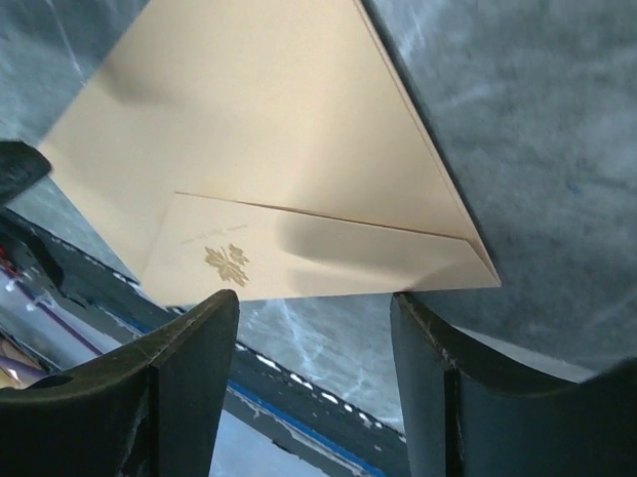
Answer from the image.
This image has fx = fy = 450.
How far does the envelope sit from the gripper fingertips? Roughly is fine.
6 centimetres
